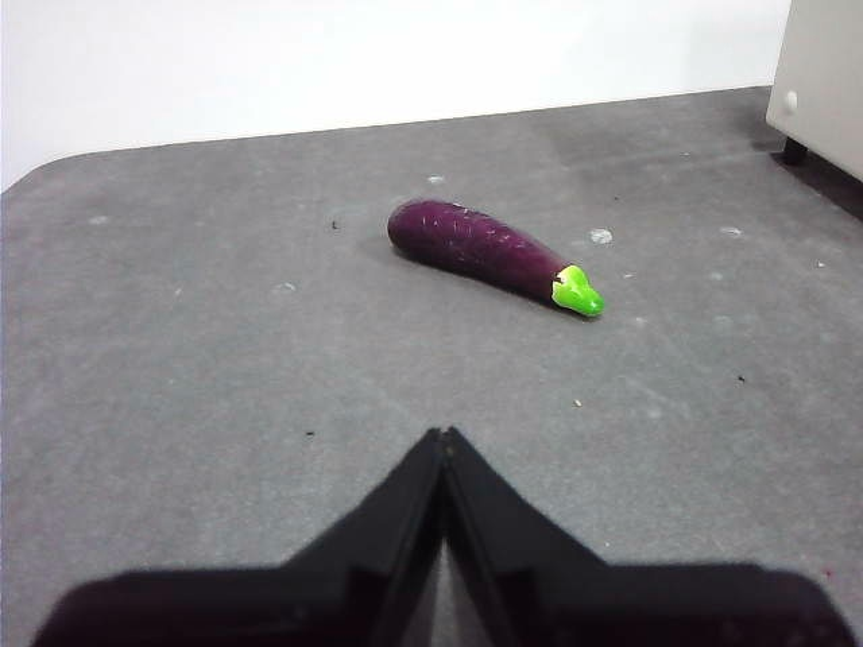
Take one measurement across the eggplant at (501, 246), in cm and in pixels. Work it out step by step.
True span ≈ 3.8 cm
Opposite edges: (489, 282), (508, 226)
Span in the image = √((508 − 489)² + (282 − 226)²) = 59 px
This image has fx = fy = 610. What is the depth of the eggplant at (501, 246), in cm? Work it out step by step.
Depth = focal length × true span ÷ span in the image = 610 × 3.8 ÷ 59 = 39.3 cm
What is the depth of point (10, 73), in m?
0.635
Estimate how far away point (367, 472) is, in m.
0.277
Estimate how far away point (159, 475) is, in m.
0.284
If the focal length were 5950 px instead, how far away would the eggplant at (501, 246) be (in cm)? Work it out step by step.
Depth = focal length × true span ÷ span in the image = 5950 × 3.8 ÷ 59 = 383.2 cm
